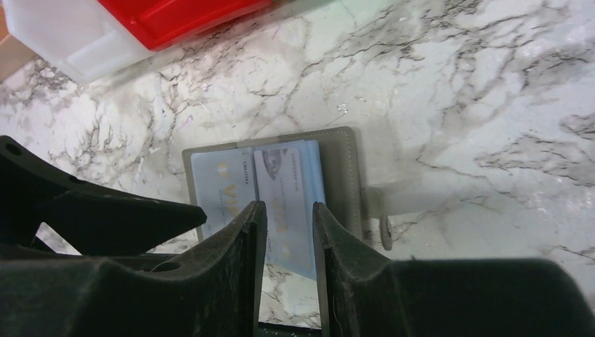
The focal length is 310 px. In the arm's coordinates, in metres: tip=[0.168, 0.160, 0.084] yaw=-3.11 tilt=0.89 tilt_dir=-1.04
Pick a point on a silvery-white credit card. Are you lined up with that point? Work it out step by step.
Silvery-white credit card: at (222, 168)
Where the gripper would land if lowered straight down: (346, 186)
Offset right in the picture ~ -0.104 m
Offset up in the picture ~ 0.010 m
Picture right, in the arm's axes = (cos(yaw), sin(yaw)) = (cos(-3.11), sin(-3.11)) = (-1.000, -0.032)
Picture up, in the arm's axes = (-sin(yaw), cos(yaw)) = (0.032, -1.000)
Move = offset right * picture right + offset up * picture up = -0.104 * (-1.000, -0.032) + 0.010 * (0.032, -1.000) = (0.104, -0.007) m
Target = tip + move = (0.168, 0.160) + (0.104, -0.007) = (0.272, 0.153) m
Distance to move = sqrt(0.104**2 + (-0.007)**2) = 0.104 m
Lined up (within 0.02 m)? 0.104 >= 0.02, so no
